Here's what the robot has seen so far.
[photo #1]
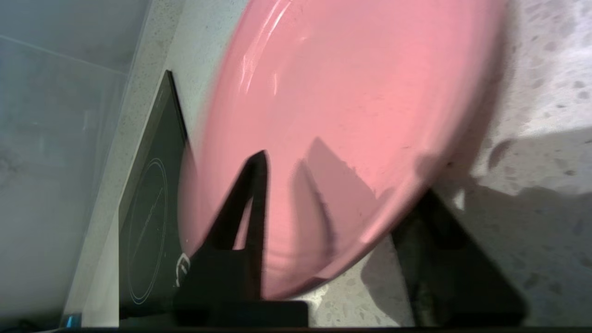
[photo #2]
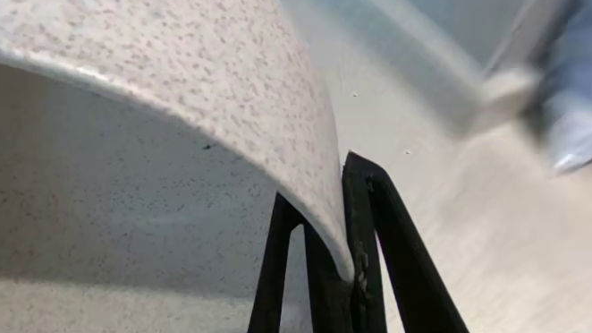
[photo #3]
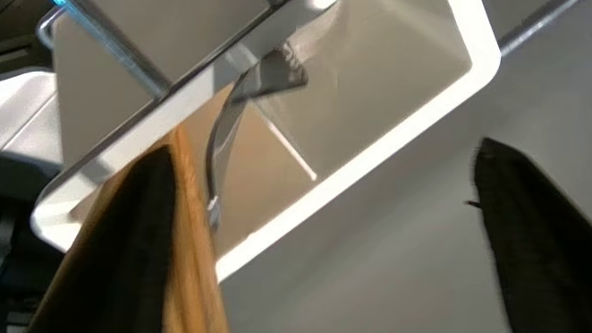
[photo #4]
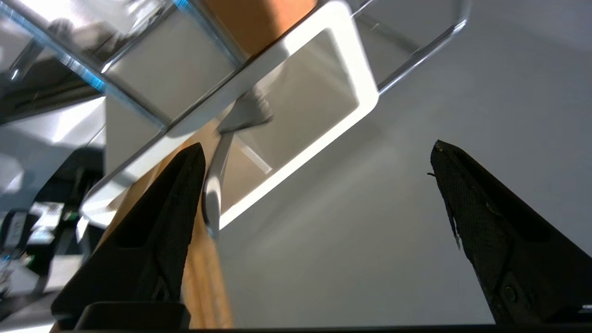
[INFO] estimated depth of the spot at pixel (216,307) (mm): 157
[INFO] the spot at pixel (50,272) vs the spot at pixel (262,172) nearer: spot at pixel (262,172)
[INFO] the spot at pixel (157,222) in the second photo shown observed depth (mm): 189
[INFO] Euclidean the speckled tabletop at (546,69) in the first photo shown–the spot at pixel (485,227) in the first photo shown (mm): 52
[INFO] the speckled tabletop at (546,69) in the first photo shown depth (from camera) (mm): 90
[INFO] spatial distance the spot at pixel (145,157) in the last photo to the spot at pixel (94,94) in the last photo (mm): 344
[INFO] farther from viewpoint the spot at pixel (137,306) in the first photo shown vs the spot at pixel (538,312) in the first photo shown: spot at pixel (137,306) in the first photo shown
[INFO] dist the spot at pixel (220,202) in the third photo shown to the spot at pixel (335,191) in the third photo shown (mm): 45
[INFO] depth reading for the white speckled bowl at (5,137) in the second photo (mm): 172
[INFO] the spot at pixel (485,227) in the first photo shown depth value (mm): 98
